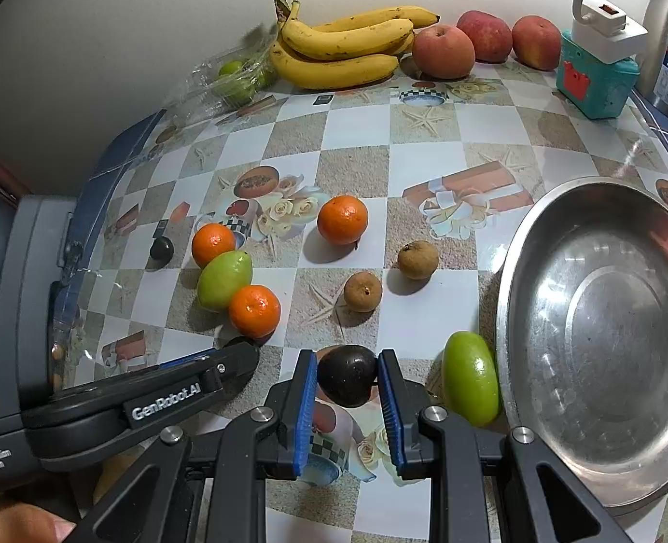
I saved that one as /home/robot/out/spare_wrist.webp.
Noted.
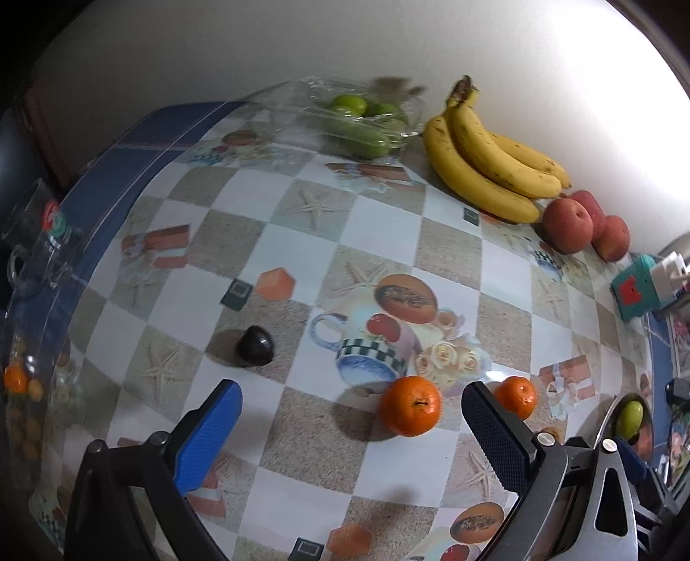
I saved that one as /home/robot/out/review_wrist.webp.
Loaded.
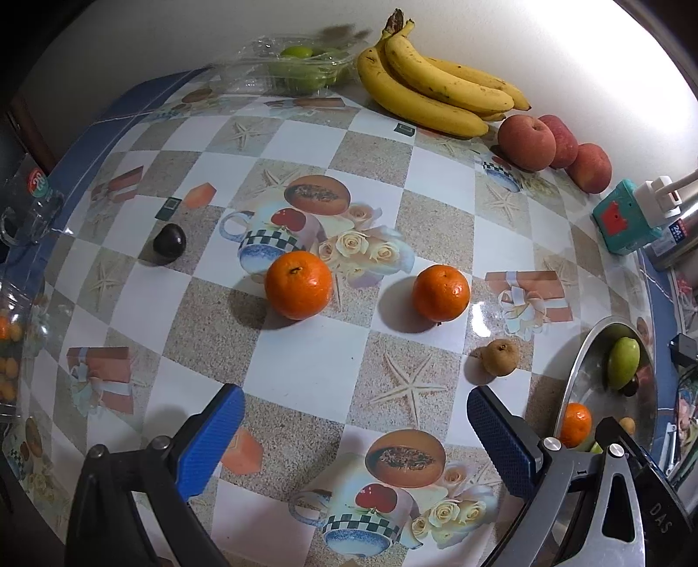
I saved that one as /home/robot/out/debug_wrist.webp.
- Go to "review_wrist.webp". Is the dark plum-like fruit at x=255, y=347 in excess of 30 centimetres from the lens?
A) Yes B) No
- B
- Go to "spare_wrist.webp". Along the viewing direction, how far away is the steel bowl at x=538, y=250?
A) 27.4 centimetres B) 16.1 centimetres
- B
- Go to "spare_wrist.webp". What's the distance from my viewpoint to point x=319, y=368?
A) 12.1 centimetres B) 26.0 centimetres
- A
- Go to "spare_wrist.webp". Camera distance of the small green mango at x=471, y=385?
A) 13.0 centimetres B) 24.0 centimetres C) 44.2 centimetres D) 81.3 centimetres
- A
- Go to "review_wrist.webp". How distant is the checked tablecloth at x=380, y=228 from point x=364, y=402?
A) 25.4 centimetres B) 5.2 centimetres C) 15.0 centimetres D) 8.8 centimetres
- C
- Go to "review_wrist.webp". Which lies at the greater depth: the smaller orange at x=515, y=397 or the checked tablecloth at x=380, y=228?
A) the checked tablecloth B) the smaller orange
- A
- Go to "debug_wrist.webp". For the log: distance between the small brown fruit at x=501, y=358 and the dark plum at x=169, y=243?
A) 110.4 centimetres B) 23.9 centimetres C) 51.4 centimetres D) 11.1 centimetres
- B
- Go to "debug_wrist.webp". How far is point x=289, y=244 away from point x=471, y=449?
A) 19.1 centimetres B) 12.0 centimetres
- A
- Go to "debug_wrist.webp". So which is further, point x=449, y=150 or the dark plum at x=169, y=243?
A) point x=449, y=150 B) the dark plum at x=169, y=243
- A
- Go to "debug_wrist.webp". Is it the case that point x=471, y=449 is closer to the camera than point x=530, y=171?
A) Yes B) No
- A
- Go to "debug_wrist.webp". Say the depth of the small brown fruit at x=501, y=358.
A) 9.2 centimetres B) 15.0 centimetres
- B
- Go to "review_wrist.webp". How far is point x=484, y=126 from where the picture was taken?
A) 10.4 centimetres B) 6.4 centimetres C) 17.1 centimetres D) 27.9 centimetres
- D
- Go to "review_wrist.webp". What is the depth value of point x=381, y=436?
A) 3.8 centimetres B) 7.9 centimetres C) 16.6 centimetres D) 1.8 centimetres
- C
